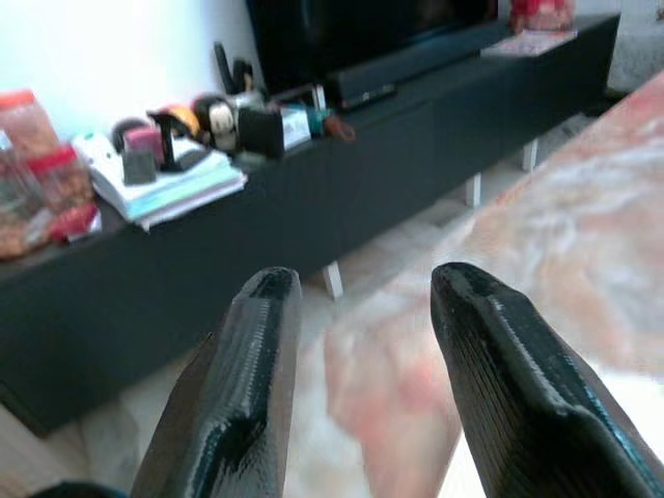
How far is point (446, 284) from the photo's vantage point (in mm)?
88

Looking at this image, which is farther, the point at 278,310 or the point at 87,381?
the point at 87,381

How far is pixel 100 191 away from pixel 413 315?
0.81 metres

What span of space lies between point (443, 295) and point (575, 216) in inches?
9.58

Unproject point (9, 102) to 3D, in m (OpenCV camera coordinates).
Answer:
(-0.580, -0.258, 0.729)

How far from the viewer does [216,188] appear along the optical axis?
759 millimetres

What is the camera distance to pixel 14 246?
701mm

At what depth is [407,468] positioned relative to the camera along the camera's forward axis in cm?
16.3

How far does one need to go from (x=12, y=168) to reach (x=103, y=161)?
0.547 feet

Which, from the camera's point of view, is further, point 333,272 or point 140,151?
point 333,272

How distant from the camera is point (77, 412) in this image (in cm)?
82.4

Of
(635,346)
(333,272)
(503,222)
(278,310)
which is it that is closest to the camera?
(278,310)

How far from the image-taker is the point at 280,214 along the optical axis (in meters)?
0.89

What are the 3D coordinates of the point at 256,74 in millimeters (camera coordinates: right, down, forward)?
(-215, -461, 1101)

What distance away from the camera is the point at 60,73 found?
2.884 feet

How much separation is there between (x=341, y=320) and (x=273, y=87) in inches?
36.10

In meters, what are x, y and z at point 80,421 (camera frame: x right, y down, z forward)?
(-0.633, 0.427, 1.013)

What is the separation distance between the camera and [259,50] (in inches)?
38.26

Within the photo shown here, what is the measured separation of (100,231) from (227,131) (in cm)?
41.4

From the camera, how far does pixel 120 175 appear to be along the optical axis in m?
0.77

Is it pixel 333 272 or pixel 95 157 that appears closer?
pixel 95 157

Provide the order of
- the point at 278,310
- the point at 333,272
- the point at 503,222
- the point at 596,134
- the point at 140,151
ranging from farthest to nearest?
the point at 333,272 > the point at 140,151 > the point at 596,134 > the point at 503,222 > the point at 278,310

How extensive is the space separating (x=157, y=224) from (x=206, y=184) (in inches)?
4.58
